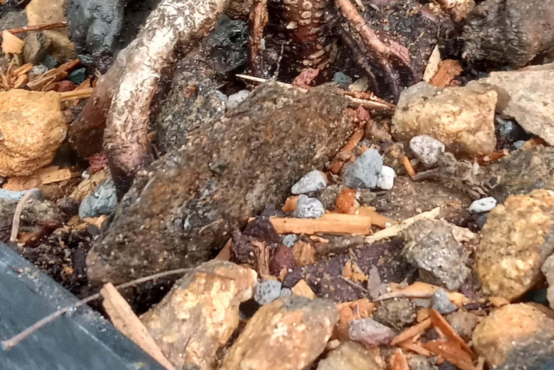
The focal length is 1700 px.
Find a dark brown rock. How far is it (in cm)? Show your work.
Pixel: (220, 180)
Endpoints: (88, 272), (339, 95)
Size in pixels = √((339 - 88)² + (272 - 95)²) = 307 px
Physical size ≈ 8.7 cm
Depth = focal length × physical size / size in pixels = 1700 × 8.7 / 307 = 48.2 cm
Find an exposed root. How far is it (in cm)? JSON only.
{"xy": [188, 20], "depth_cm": 52.0}
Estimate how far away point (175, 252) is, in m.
0.475
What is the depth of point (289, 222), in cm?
49.5
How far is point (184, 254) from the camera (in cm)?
47.7
